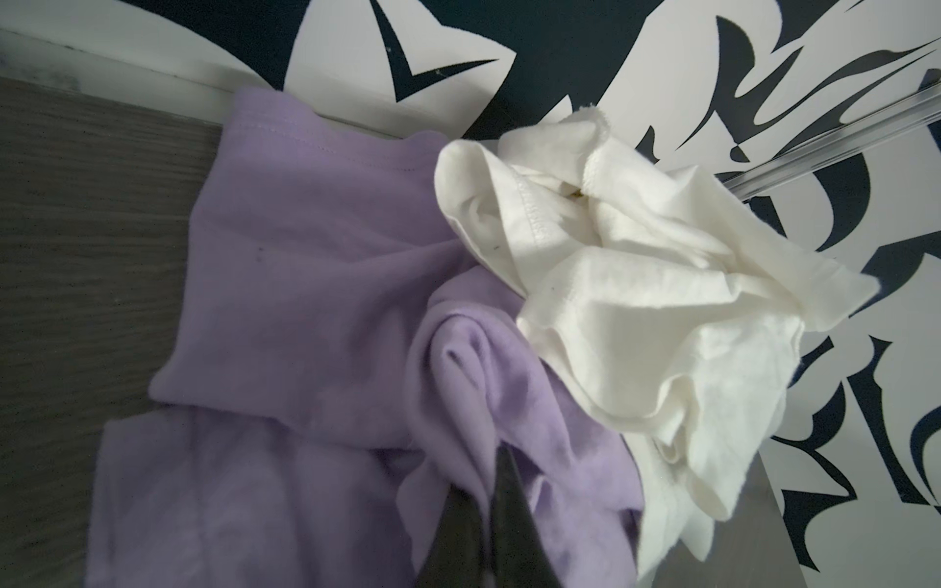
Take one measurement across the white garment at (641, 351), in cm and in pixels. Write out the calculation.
Physical span ≈ 16.1 cm
Edges: (457, 233), (769, 434)
Apparent span = √((769 − 457)² + (434 − 233)²) = 371 px
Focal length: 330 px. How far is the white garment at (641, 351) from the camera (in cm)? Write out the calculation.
Depth = focal length × physical span / apparent span = 330 × 16.1 / 371 = 14.3 cm
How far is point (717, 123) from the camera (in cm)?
36.7
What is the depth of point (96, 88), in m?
0.137
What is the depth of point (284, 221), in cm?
13.8
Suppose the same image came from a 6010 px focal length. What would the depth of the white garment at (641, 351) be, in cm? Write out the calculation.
Depth = focal length × physical span / apparent span = 6010 × 16.1 / 371 = 260.8 cm
